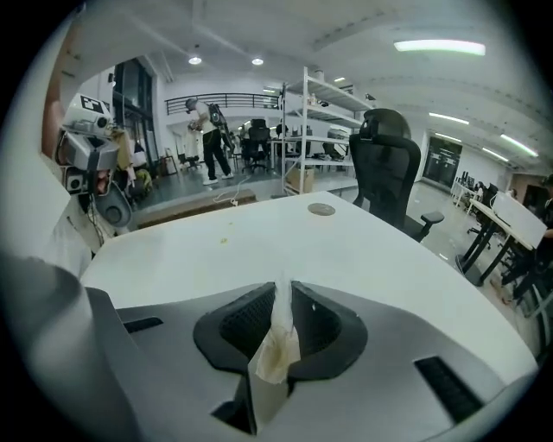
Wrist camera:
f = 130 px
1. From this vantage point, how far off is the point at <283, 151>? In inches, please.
83 in.
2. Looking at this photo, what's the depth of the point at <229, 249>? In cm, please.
17 cm.
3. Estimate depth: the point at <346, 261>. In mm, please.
150 mm.
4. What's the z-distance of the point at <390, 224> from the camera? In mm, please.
618 mm.
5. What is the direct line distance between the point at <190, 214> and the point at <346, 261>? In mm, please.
1991 mm.
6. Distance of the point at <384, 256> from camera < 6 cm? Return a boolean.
False
